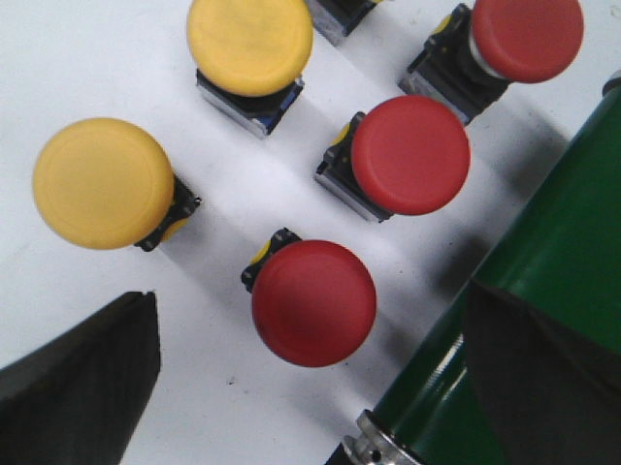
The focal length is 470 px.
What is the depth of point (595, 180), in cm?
16.3
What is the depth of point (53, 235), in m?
0.205
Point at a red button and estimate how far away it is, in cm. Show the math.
Position in the image: (313, 291)
Endpoints: (314, 240), (314, 366)
Apparent size = 366 - 240 = 126 px
Actual size ≈ 3.8 cm
Depth = focal length * actual size / apparent size = 470 * 3.8 / 126 = 14.2 cm
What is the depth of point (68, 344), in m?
0.081
